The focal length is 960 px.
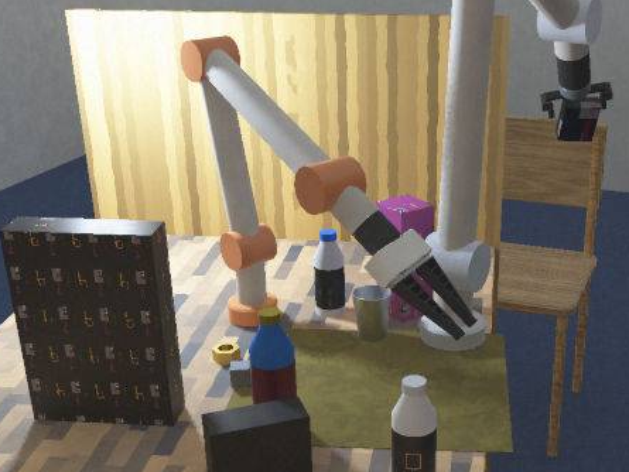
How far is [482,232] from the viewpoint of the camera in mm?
1982

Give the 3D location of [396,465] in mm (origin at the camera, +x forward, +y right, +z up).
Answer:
(1186, 102, -287)

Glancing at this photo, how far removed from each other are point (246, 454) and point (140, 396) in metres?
0.23

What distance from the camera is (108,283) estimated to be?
1.31m

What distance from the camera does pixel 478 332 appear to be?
1.55 metres

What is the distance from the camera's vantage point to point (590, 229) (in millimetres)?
2733

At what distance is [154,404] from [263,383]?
17.1cm

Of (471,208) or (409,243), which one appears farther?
(471,208)

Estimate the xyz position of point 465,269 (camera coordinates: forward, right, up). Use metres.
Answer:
(1.496, 0.237, -0.051)

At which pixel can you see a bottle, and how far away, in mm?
(330,276), 1670 mm

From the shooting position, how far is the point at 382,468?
1256 mm

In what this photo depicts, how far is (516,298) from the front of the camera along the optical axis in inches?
98.54

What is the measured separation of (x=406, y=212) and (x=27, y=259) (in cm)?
60.3

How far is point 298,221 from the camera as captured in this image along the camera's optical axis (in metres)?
2.05

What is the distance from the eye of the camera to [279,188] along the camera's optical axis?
2033 millimetres

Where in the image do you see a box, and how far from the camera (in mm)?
(577, 119), 1871 mm

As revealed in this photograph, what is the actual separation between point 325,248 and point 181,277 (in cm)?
36.4

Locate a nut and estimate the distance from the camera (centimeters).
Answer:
[225,352], 154.5 centimeters
